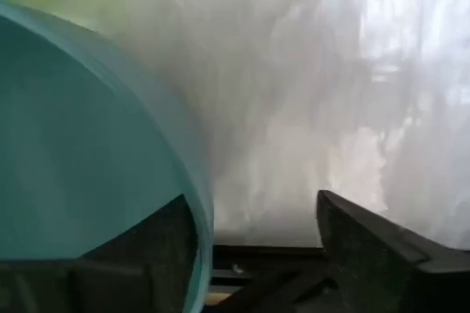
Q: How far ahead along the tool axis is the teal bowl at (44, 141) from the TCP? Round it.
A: approximately 4 cm
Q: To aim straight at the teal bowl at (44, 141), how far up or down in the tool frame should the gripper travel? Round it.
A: up: 1 cm
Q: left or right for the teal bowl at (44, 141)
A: left
